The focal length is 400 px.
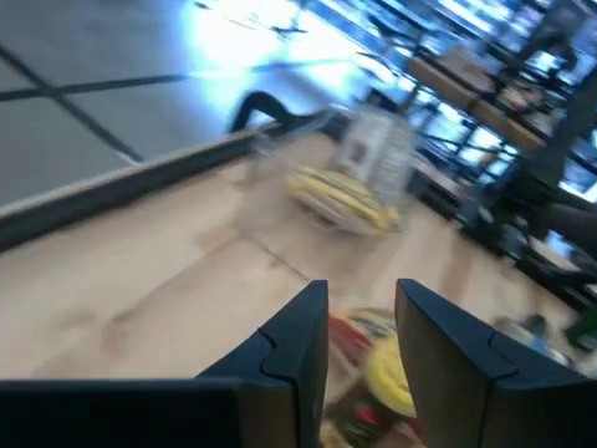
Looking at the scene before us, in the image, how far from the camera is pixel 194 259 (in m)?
0.397

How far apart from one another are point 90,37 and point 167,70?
463 mm

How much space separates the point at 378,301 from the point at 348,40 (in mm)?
4747

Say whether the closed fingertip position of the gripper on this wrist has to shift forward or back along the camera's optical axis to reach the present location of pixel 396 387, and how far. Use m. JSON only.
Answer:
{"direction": "forward", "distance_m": 0.130}

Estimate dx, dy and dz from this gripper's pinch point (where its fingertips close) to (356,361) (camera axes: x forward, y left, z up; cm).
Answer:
(23.3, -3.1, -9.8)

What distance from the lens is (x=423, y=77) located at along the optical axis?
189.9 centimetres

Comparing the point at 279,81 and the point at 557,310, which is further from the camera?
the point at 279,81

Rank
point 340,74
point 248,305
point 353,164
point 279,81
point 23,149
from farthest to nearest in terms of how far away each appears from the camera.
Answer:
point 340,74
point 279,81
point 23,149
point 353,164
point 248,305

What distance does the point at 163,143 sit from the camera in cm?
205.4

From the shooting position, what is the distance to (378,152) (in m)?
0.541

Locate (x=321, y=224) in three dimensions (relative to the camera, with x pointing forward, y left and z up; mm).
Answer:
(527, -31, -1)

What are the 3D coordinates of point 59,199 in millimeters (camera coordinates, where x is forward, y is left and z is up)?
(365, 207, 21)

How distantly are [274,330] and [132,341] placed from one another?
10.78 inches

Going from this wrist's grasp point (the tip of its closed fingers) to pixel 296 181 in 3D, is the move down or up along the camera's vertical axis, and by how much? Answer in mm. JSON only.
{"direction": "up", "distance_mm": 74}

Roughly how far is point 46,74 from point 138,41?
89.7 cm

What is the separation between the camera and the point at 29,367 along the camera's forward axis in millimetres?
272

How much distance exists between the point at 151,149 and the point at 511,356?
2.082 metres

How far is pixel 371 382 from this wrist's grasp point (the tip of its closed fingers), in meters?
0.160

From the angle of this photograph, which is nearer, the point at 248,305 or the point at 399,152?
the point at 248,305

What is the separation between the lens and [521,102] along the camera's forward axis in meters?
1.830

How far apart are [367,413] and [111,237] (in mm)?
269

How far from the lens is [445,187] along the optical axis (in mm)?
798

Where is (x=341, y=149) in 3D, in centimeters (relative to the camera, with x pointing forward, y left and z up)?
(57.3, -6.2, 10.5)

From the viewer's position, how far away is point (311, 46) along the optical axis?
14.419ft

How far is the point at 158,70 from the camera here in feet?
8.561

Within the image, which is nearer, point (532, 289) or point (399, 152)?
point (399, 152)

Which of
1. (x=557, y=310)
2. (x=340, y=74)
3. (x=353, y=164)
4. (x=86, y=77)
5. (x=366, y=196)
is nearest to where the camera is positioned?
(x=366, y=196)
